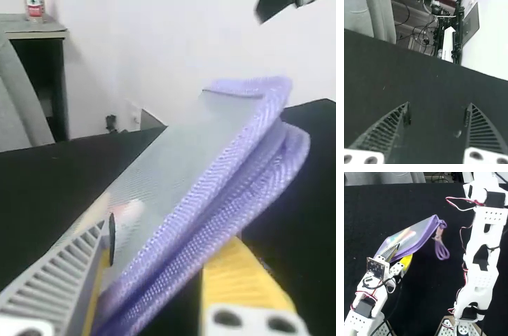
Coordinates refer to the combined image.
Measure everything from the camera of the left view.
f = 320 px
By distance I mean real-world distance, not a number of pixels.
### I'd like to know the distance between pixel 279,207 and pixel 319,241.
The actual distance between pixel 279,207 and pixel 319,241 is close to 5.5 centimetres.

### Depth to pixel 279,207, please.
Pixel 279,207 lies at roughly 37.3 centimetres from the camera.

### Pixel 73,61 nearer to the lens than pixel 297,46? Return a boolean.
False

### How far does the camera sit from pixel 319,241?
The depth of pixel 319,241 is 33.4 centimetres.

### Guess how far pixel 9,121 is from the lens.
From the lens, pixel 9,121 is about 61.5 centimetres away.

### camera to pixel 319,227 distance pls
Looking through the camera, pixel 319,227 is about 35.2 centimetres away.

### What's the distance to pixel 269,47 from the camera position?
Pixel 269,47 appears at a camera distance of 80.8 centimetres.

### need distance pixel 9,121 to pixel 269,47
Pixel 9,121 and pixel 269,47 are 63.2 centimetres apart.

